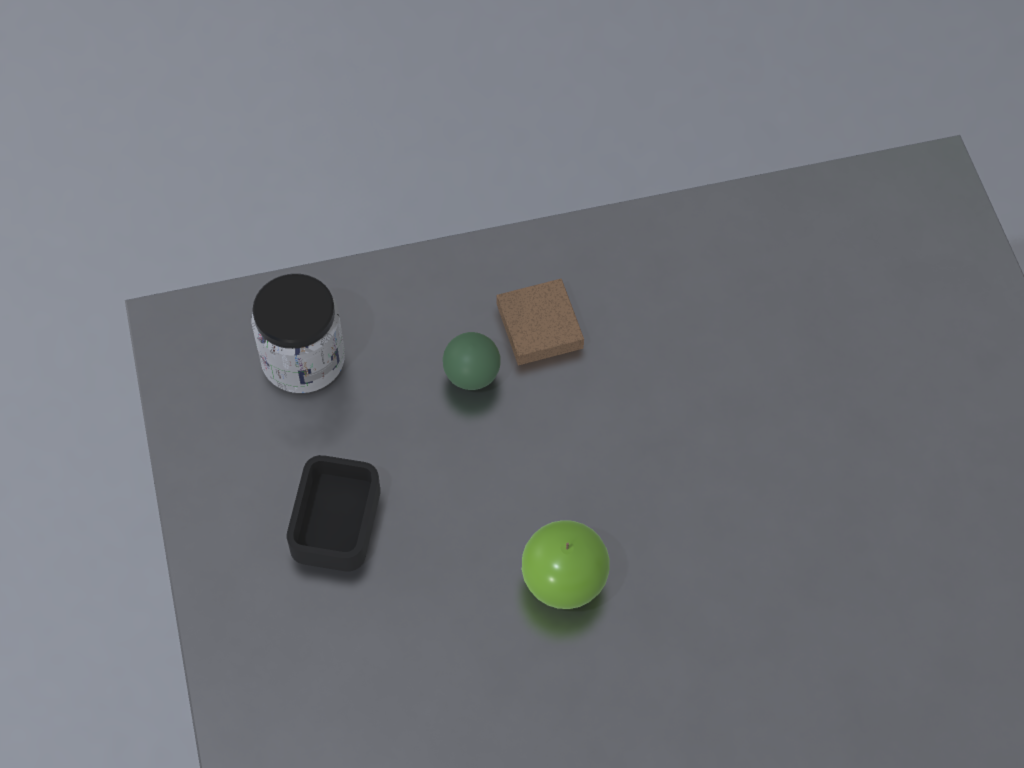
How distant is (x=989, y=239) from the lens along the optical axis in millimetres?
1805

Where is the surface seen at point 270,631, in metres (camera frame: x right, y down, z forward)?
(-0.221, 0.227, 1.591)

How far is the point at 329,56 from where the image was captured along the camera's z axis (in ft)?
9.83

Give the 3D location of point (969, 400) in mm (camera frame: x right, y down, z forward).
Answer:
(451, 16, 1714)

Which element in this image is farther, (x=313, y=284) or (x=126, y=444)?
(x=126, y=444)

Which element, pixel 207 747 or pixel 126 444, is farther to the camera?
pixel 126 444

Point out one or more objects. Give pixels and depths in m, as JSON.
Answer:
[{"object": "box", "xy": [540, 321], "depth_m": 1.729}, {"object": "ball", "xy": [471, 361], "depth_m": 1.668}]

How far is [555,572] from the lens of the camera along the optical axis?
1548 mm

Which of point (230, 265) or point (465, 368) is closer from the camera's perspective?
point (465, 368)

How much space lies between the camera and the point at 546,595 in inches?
61.42

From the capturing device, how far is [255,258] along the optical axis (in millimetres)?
2797

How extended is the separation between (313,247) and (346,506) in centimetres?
121.9

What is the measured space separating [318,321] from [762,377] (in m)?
0.44

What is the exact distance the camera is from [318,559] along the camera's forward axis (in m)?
1.60

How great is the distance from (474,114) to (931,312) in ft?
4.37

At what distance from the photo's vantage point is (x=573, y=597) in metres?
1.56

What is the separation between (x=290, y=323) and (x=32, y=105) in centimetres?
150.0

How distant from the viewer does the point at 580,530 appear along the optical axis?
1.57m
